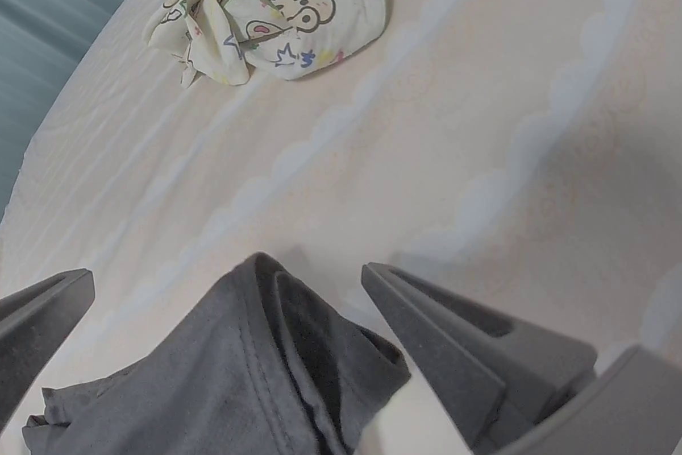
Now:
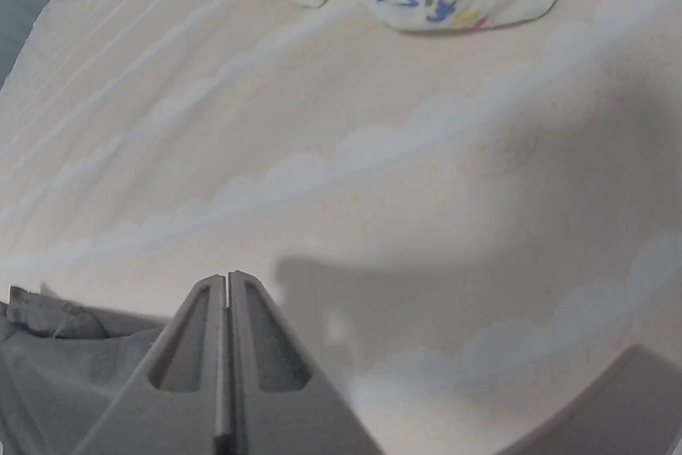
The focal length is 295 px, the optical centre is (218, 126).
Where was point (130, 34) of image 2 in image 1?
[118, 141]
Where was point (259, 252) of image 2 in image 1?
[240, 256]
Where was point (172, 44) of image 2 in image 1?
[153, 138]
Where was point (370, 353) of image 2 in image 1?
[333, 293]
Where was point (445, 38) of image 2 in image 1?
[324, 73]
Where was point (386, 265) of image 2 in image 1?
[322, 227]
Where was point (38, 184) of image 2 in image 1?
hidden
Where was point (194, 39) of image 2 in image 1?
[168, 130]
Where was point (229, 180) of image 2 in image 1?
[211, 217]
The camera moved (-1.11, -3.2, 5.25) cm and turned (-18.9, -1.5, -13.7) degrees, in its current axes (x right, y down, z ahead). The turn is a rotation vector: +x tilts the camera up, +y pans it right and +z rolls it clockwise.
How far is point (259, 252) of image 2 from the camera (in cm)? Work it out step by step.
In image 1: (240, 256)
Lens distortion: too large to triangulate
Depth by eye ≈ 11.4 cm
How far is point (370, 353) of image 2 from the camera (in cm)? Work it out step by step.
In image 1: (333, 293)
Lens distortion: too large to triangulate
Depth by eye ≈ 7.4 cm
